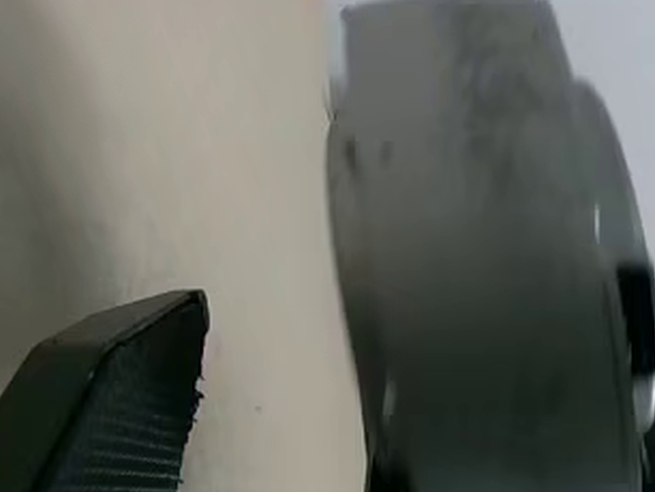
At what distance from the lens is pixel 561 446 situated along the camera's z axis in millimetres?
96

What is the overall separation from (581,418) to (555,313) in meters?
0.013

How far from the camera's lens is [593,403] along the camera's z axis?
0.094 metres

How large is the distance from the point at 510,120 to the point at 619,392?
3.4 centimetres

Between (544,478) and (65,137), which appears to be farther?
(65,137)

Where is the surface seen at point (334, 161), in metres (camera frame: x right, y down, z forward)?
(0.001, -0.010, 0.102)

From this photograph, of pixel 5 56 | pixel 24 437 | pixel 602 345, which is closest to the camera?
pixel 24 437

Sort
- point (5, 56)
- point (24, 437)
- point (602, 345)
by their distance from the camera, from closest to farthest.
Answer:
point (24, 437) → point (602, 345) → point (5, 56)

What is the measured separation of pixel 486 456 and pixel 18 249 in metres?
0.105

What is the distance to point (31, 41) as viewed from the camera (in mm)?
182

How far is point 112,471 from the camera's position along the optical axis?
0.077 meters

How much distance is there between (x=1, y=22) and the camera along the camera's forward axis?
0.172m

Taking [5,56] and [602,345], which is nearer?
[602,345]

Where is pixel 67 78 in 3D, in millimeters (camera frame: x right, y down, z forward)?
(-57, -37, 195)

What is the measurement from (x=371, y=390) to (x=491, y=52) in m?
0.044

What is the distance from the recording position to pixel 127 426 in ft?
0.267

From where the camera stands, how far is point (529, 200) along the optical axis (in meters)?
0.093

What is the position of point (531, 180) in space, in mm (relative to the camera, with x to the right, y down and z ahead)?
(23, -7, 94)

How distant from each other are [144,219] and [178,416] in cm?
13.5

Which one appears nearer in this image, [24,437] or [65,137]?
[24,437]

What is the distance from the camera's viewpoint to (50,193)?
0.181 metres

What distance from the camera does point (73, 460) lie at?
7.0 centimetres
